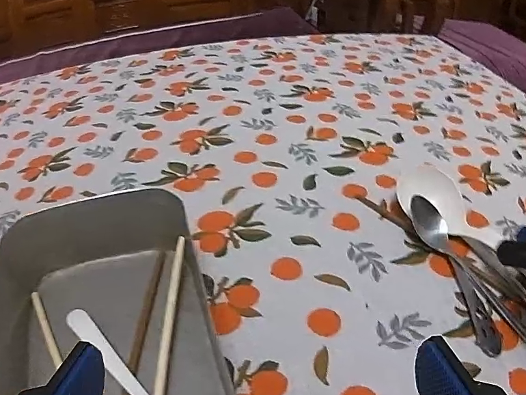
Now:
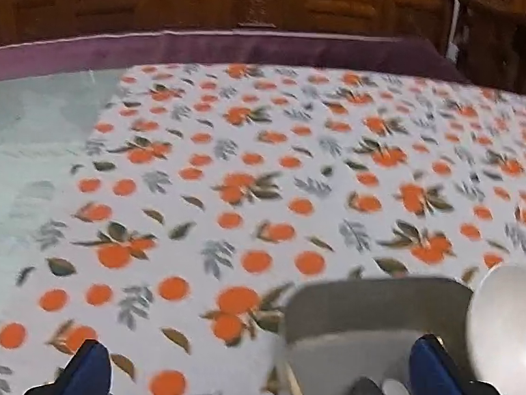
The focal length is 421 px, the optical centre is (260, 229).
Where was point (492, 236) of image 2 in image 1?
[271, 157]
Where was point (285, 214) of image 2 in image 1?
[69, 179]
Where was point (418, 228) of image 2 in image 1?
[188, 164]
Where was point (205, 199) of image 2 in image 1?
[11, 182]
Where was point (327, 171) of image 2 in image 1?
[116, 136]
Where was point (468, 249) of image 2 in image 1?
[237, 172]
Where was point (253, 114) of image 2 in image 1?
[69, 105]
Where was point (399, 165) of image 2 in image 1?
[188, 116]
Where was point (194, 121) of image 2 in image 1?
[19, 123]
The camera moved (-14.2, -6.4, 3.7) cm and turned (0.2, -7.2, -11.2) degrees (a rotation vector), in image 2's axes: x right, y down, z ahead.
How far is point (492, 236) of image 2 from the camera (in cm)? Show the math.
Same point in image 1: (271, 157)
Lens distortion: too large to triangulate
Depth by eye ≈ 34.5 cm
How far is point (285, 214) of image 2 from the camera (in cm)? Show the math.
Same point in image 1: (69, 179)
Lens distortion: too large to triangulate
Depth by eye ≈ 35.0 cm
